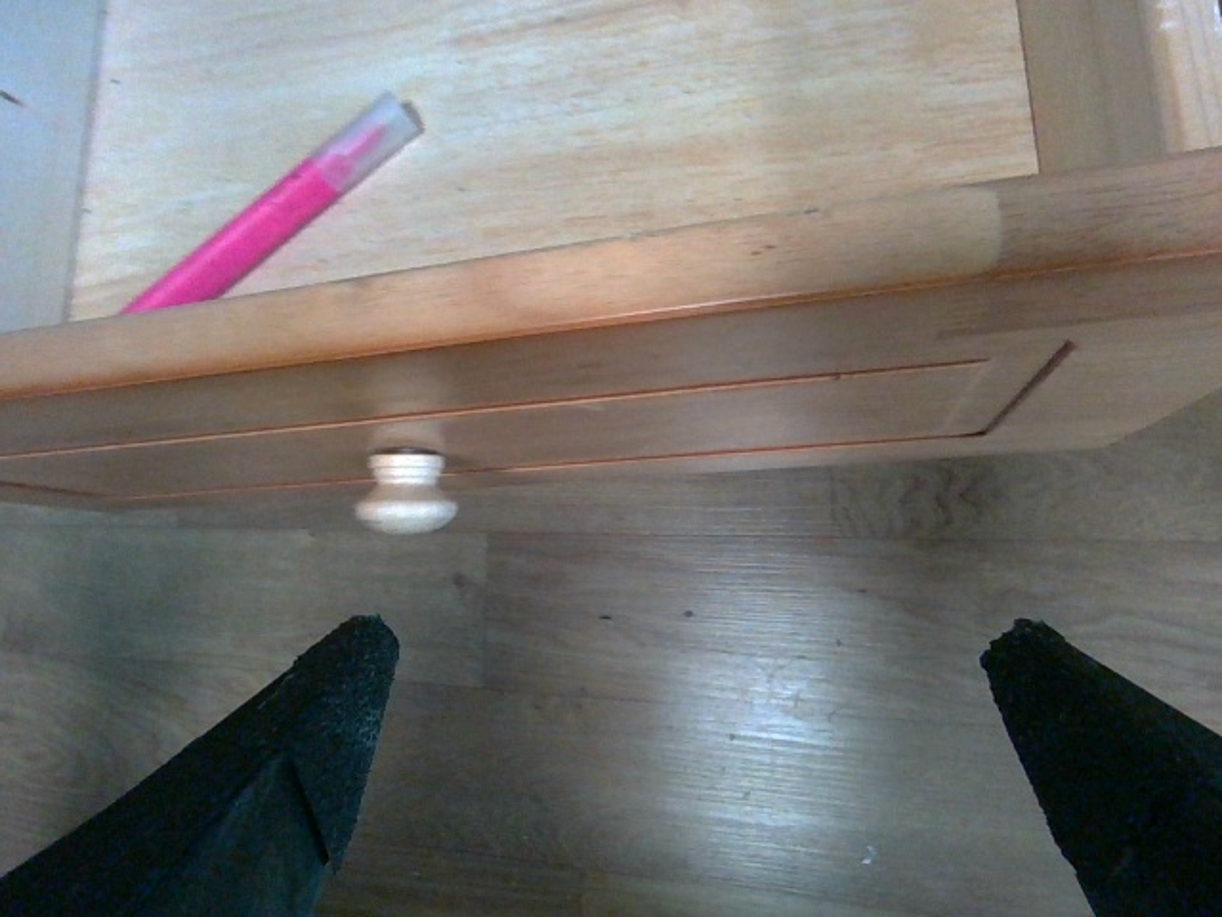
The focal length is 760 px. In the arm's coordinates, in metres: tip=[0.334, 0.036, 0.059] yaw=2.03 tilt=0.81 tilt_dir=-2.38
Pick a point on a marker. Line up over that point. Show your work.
Marker: at (270, 209)
Going straight down, the gripper lands at: (813, 653)
Error right in the image ≈ -0.156 m
Error up in the image ≈ 0.142 m
Image right, in the arm's axes = (cos(yaw), sin(yaw)) = (cos(2.03), sin(2.03)) = (-0.443, 0.896)
Image up, in the arm's axes = (-sin(yaw), cos(yaw)) = (-0.896, -0.443)
Move = error right × image right + error up × image up = -0.156 × (-0.443, 0.896) + 0.142 × (-0.896, -0.443) = (-0.058, -0.203) m
Goal = tip + move = (0.334, 0.036) + (-0.058, -0.203) = (0.276, -0.167) m
Length of the move = √((-0.058)² + (-0.203)²) = 0.211 m
Lined up before moving (within 0.02 m)? 0.211 ≥ 0.02, so no
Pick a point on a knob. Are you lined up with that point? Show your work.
Knob: at (403, 490)
Going straight down, the gripper lands at: (813, 653)
Error right in the image ≈ -0.085 m
Error up in the image ≈ 0.038 m
Image right, in the arm's axes = (cos(yaw), sin(yaw)) = (cos(2.03), sin(2.03)) = (-0.443, 0.896)
Image up, in the arm's axes = (-sin(yaw), cos(yaw)) = (-0.896, -0.443)
Move = error right × image right + error up × image up = -0.085 × (-0.443, 0.896) + 0.038 × (-0.896, -0.443) = (0.004, -0.093) m
Goal = tip + move = (0.334, 0.036) + (0.004, -0.093) = (0.338, -0.057) m
Length of the move = √(0.004² + (-0.093)²) = 0.093 m
Lined up (within 0.02 m)? 0.093 ≥ 0.02, so no
